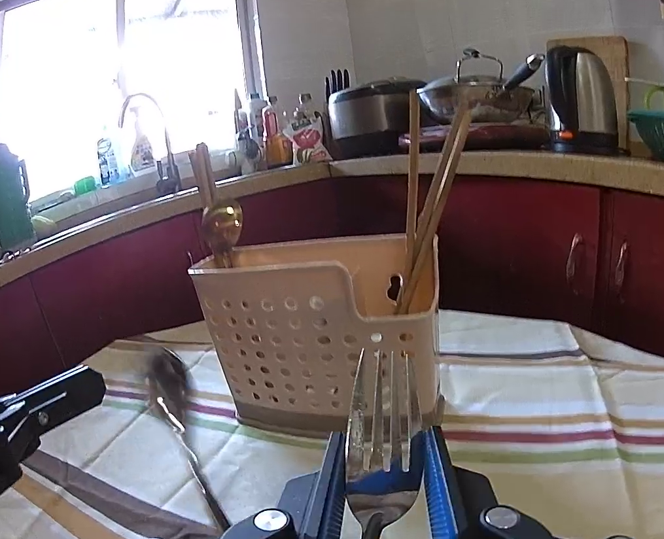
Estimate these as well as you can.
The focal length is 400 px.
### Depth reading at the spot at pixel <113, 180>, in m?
Approx. 1.26 m.

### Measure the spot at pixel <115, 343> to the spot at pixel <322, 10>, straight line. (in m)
Approx. 1.68 m.

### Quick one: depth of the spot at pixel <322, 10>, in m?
Approx. 1.59 m.

